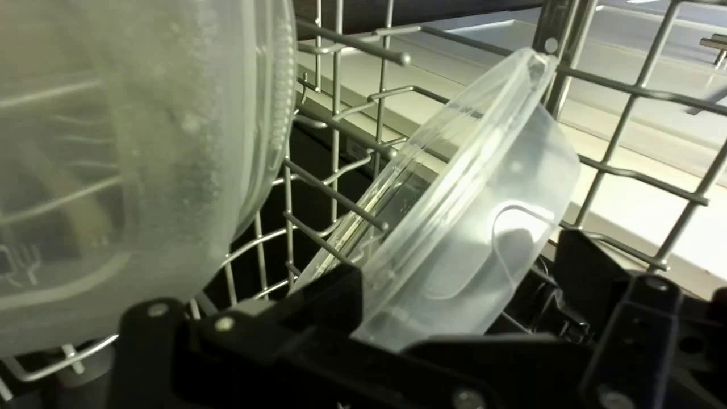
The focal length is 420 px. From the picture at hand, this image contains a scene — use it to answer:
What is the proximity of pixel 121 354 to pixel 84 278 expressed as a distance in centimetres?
5.8

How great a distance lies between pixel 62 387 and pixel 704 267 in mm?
394

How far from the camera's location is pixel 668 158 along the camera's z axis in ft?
1.35

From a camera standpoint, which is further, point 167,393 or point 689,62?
point 689,62

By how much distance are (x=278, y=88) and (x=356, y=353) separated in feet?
0.31

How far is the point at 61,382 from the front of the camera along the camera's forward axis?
214 millimetres

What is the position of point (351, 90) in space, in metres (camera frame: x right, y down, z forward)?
(-0.019, -0.143, 0.517)

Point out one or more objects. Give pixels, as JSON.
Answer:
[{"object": "clear plastic container", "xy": [466, 244]}]

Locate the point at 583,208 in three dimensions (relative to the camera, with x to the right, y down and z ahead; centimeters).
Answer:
(12.2, 0.2, 23.5)

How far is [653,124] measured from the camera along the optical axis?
1.543ft

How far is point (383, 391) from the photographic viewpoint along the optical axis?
0.08 metres

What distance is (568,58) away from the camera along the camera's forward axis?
0.746 ft

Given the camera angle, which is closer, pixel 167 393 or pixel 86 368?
pixel 167 393

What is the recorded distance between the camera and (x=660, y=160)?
41.1 centimetres

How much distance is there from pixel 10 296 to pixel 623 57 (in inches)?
31.17

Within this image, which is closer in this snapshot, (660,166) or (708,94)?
(660,166)

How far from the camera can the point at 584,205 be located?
0.23 m

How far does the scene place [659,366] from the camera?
0.258ft
